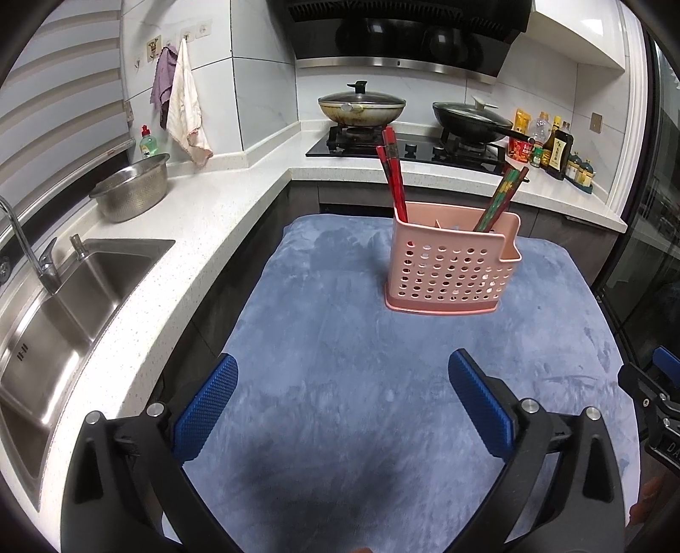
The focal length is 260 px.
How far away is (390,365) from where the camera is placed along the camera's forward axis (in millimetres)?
312

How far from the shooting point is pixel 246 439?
241 millimetres

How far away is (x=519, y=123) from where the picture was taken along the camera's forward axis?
868mm

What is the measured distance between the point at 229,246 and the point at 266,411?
11.51 inches

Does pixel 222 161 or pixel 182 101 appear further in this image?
pixel 222 161

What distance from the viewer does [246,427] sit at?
0.252 meters

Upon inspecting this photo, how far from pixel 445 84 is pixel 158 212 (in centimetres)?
121.5

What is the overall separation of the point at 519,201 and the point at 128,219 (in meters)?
1.119

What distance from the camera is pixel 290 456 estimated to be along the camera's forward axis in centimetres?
22.9

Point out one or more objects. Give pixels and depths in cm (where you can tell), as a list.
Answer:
- steel colander [132,192]: 47.7 cm
- sink [77,289]
- blue cloth [340,340]: 34.1 cm

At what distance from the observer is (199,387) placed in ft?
0.264

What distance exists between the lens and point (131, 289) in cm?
32.5

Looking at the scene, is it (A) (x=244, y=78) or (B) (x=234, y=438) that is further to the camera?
(A) (x=244, y=78)

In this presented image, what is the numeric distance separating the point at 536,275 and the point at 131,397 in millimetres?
685

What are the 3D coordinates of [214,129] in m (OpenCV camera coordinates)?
(-0.376, -0.437, 0.625)

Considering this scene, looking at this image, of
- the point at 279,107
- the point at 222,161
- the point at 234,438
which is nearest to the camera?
the point at 234,438

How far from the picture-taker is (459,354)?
0.104 metres

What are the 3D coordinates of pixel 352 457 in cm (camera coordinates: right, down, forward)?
(1.3, 19.1, 22.8)
